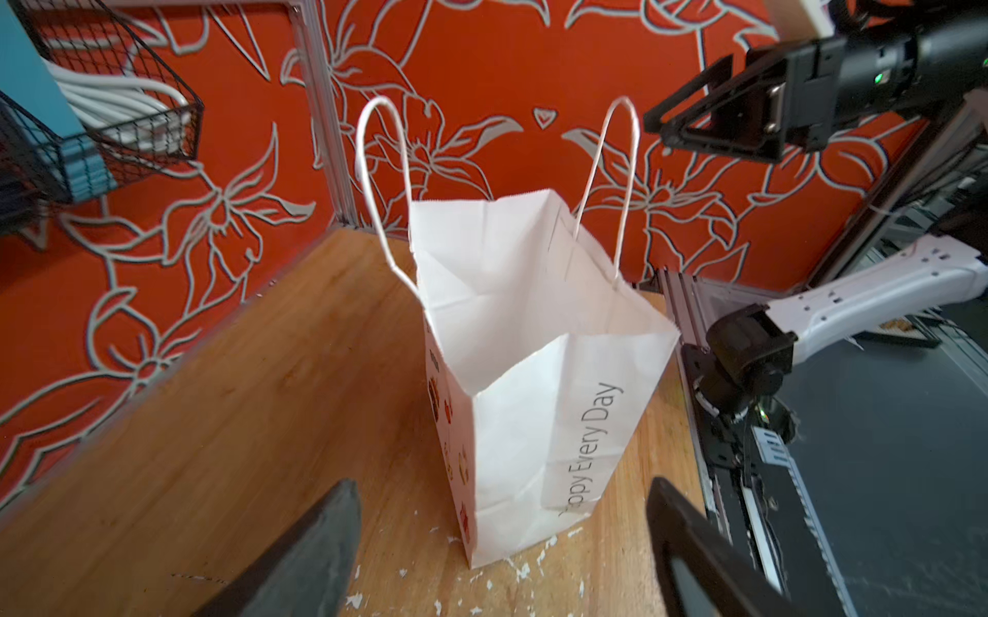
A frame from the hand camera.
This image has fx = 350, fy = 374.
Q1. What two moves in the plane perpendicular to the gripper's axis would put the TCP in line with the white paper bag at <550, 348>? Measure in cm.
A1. 3.0 cm to the right; 2.8 cm down

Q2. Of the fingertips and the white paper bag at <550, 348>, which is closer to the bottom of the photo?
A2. the fingertips

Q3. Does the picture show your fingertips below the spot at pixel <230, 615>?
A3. no

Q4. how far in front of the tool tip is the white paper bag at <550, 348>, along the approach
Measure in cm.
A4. roughly 10.6 cm

